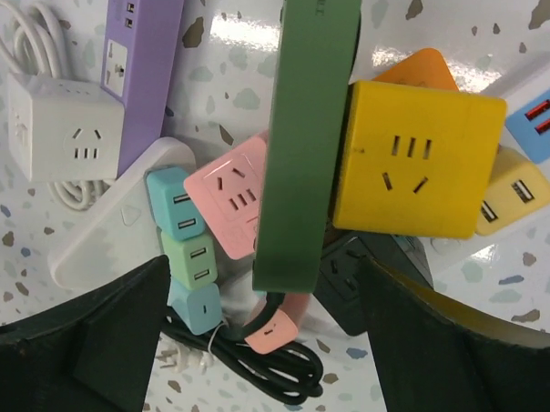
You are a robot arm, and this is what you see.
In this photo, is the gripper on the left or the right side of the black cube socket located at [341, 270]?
left

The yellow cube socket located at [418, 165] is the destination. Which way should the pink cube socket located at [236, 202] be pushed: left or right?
right

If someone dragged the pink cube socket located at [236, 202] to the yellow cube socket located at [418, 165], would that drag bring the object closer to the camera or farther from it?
closer

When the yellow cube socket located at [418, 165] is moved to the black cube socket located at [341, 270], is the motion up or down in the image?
down

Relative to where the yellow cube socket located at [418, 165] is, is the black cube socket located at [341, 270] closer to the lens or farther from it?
farther

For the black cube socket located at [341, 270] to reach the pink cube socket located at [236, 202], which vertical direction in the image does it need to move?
up

